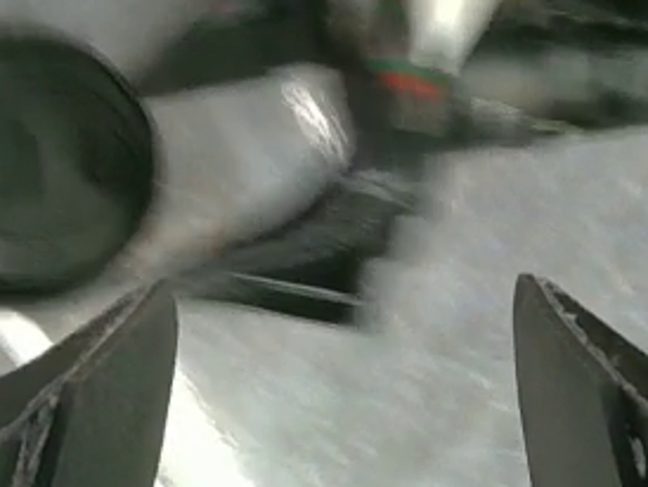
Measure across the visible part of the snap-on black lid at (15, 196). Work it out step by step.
True size: about 8.2 cm
Opposite edges: (15, 31), (15, 301)
Apparent size = 301 - 31 = 270 px
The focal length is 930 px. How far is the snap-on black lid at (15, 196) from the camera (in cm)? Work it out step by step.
Depth = focal length * true size / apparent size = 930 * 8.2 / 270 = 28.2 cm
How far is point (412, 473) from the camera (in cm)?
45.7
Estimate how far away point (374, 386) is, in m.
0.454
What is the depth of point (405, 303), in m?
0.470
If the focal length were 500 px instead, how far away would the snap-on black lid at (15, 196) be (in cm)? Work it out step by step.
Depth = focal length * true size / apparent size = 500 * 8.2 / 270 = 15.2 cm
